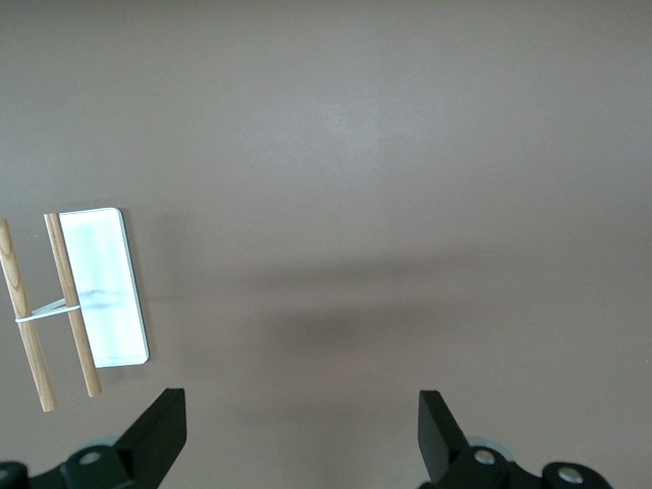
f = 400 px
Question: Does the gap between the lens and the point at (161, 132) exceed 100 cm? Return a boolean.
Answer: False

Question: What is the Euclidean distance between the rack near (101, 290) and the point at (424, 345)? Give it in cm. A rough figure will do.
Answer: About 49 cm

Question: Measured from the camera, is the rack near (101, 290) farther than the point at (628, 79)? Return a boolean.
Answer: True

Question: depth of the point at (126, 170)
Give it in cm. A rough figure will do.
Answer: About 56 cm

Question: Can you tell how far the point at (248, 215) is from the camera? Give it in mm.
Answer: About 560 mm

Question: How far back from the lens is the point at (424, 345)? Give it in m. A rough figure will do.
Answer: About 0.58 m

